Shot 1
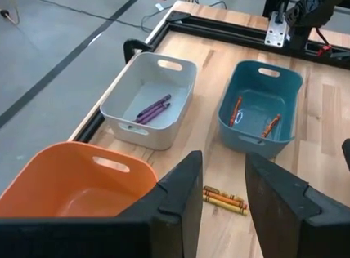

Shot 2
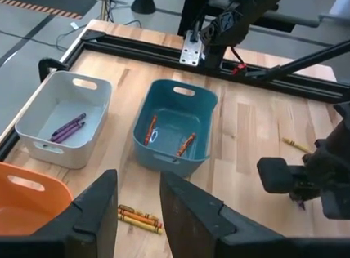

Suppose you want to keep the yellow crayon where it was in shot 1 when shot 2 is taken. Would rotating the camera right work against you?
Yes
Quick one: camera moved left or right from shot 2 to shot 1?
Left
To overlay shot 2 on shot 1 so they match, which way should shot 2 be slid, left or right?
Right
